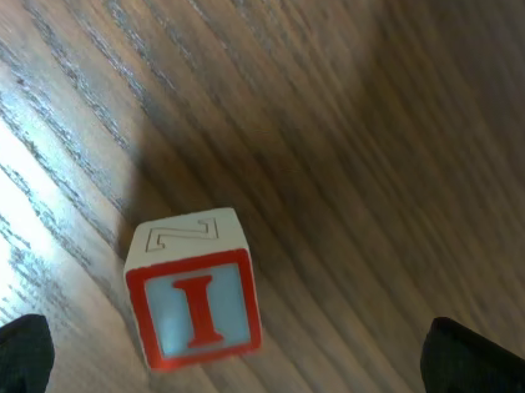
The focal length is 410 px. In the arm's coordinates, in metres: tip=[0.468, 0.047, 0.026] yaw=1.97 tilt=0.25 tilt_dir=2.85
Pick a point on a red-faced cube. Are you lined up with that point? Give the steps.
Red-faced cube: at (190, 285)
Where the gripper would land: (226, 323)
Error right in the picture ≈ -0.008 m
Error up in the picture ≈ 0.011 m
Picture right, in the arm's axes = (cos(yaw), sin(yaw)) = (cos(1.97), sin(1.97)) = (-0.389, 0.921)
Picture up, in the arm's axes = (-sin(yaw), cos(yaw)) = (-0.921, -0.389)
Move = error right × picture right + error up × picture up = -0.008 × (-0.389, 0.921) + 0.011 × (-0.921, -0.389) = (-0.007, -0.012) m
New position = tip + move = (0.468, 0.047) + (-0.007, -0.012) = (0.461, 0.035) m
Length of the move = √((-0.007)² + (-0.012)²) = 0.014 m
Lined up (within 0.02 m)? 0.014 < 0.02, so yes
